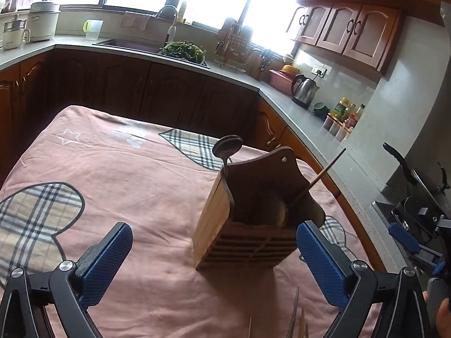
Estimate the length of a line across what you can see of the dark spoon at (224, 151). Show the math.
Actual size ≈ 2.2 cm
Endpoints: (213, 146), (231, 155)
Size in pixels = √((231 - 213)² + (155 - 146)²) = 20 px
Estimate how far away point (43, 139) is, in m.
0.330
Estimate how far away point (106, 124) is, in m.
0.460
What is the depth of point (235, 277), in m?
0.272
